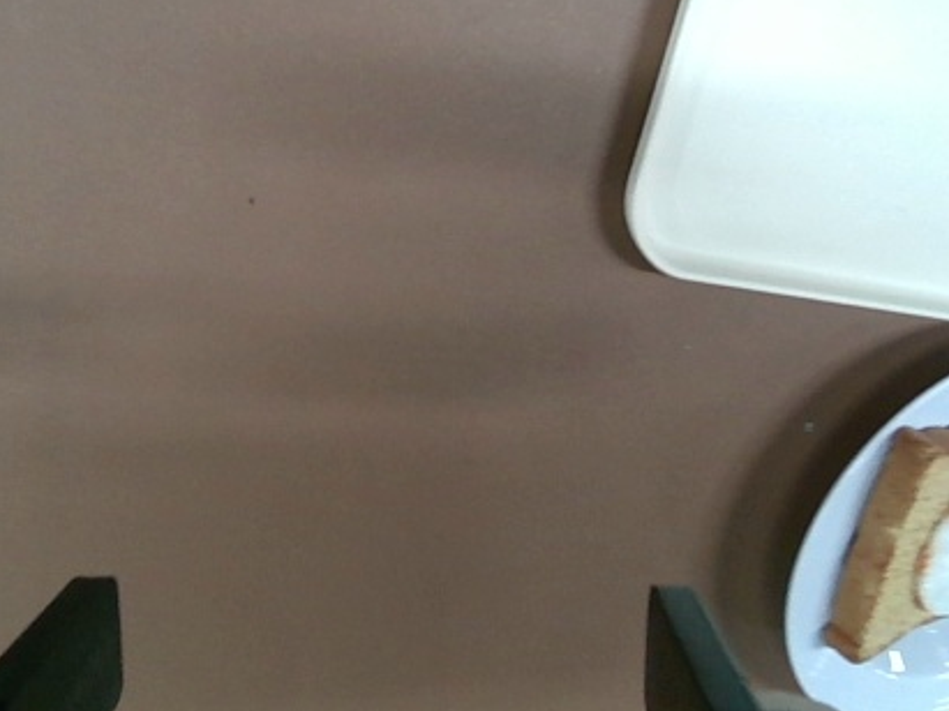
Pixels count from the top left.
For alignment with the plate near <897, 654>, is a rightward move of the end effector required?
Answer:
yes
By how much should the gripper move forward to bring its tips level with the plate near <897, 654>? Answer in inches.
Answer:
11 inches
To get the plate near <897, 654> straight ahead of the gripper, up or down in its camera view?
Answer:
down
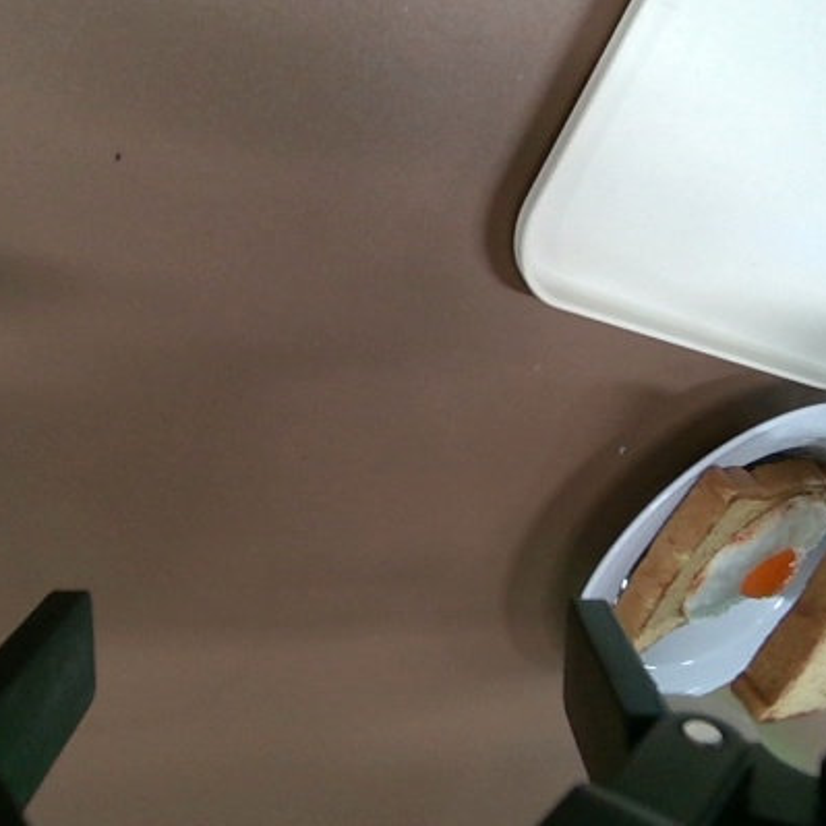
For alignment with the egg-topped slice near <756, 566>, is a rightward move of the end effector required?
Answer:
yes
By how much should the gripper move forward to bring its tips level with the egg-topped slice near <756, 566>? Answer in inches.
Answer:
9 inches
